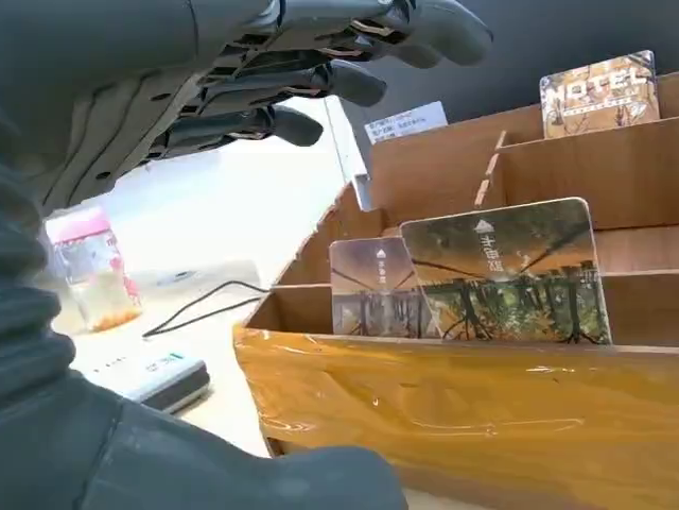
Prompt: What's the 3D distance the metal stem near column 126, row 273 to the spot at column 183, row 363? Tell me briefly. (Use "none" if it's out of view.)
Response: none

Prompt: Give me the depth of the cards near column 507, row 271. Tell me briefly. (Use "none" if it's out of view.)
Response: The camera is 4.9 inches from the cards near column 507, row 271.

